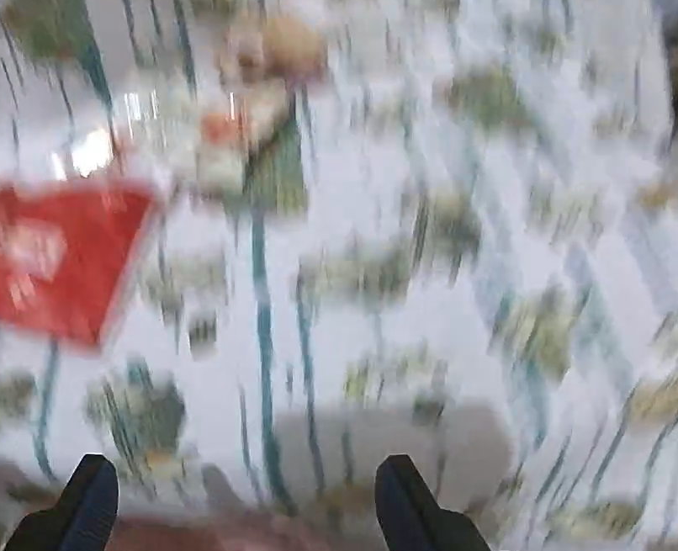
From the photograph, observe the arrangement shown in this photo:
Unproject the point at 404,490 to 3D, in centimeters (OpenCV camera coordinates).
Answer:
(1.4, 4.2, 9.7)

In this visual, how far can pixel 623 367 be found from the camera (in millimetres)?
202

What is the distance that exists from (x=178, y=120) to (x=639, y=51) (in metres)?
0.351

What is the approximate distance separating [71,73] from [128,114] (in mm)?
52

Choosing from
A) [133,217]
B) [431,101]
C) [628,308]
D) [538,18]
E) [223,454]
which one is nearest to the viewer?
[223,454]

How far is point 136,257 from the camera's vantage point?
24.9 cm

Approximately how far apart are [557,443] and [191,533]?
390mm

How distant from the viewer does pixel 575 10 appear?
1.159ft

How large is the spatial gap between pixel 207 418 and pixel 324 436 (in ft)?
0.159

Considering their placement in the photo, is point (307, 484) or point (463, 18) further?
point (463, 18)

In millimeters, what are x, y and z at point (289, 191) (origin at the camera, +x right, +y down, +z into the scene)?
(-25, -45, 272)

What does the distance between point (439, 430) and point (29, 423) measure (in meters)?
0.180

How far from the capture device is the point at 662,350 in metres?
0.205

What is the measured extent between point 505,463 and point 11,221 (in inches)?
10.16

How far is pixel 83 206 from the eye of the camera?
9.34 inches

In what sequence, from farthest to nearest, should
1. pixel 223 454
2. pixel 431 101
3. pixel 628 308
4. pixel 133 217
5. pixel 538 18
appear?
pixel 538 18
pixel 431 101
pixel 133 217
pixel 628 308
pixel 223 454

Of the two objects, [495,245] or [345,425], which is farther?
[495,245]

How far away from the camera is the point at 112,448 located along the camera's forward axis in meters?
0.191

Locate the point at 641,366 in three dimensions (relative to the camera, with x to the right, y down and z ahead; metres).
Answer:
(0.138, 0.036, 0.202)

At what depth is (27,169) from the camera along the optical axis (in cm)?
30.7

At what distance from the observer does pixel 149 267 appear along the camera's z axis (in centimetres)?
24.7

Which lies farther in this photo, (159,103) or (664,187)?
(159,103)

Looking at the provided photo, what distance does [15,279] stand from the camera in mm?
206
